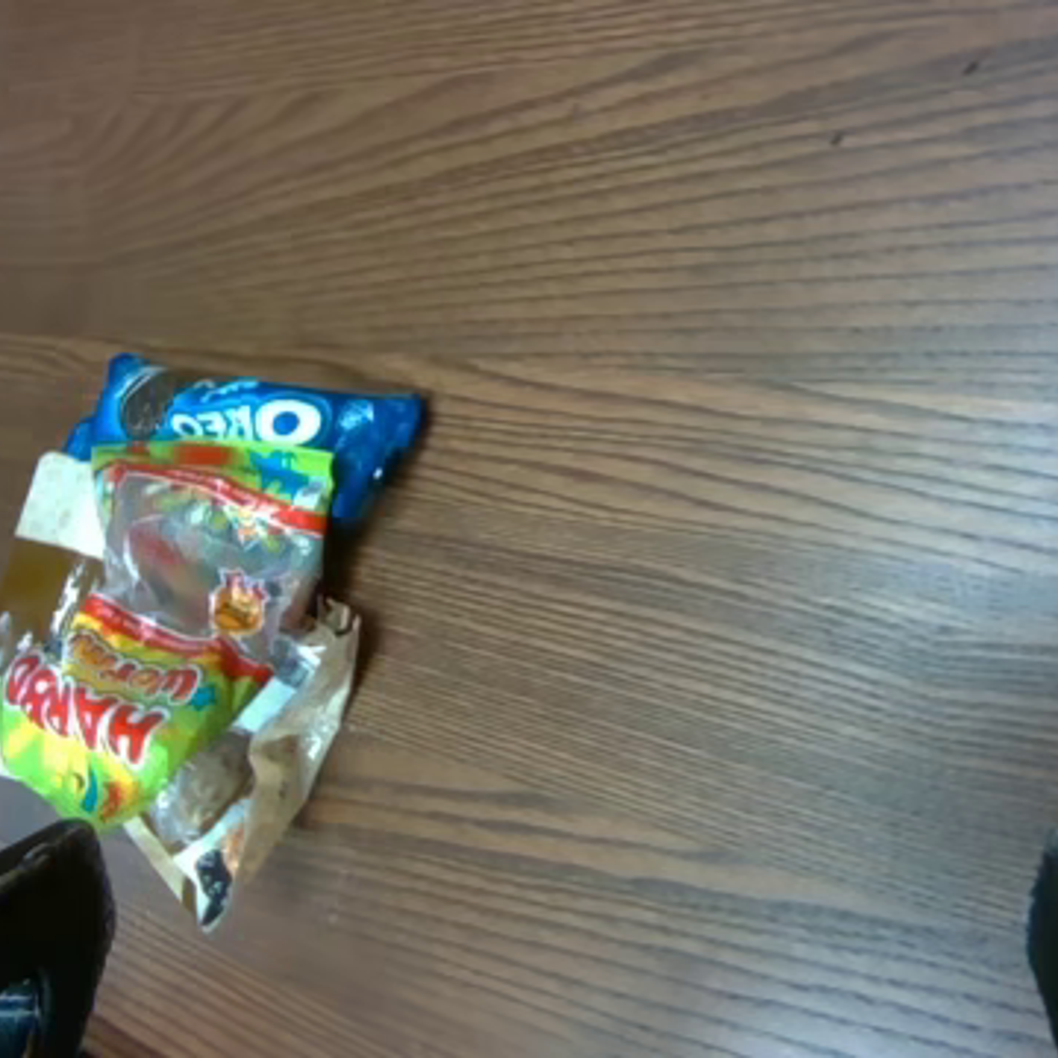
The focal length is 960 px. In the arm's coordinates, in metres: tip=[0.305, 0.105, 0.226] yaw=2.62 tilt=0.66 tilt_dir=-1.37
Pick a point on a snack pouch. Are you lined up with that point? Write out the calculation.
Snack pouch: pixel (157, 407)
Going straight down, the gripper lands at: (906, 665)
Gap right in the picture ≈ -0.316 m
Gap up in the picture ≈ 0.104 m
Picture right, in the arm's axes = (cos(yaw), sin(yaw)) = (cos(2.62), sin(2.62)) = (-0.867, 0.498)
Picture up, in the arm's axes = (-sin(yaw), cos(yaw)) = (-0.498, -0.867)
Move = gap right · picture right + gap up · picture up = -0.316 · (-0.867, 0.498) + 0.104 · (-0.498, -0.867) = (0.222, -0.248) m
Goal = tip + move = (0.305, 0.105) + (0.222, -0.248) = (0.527, -0.143) m
Length of the move = √(0.222² + (-0.248)²) = 0.333 m
Lined up (within 0.02 m)? 0.333 ≥ 0.02, so no
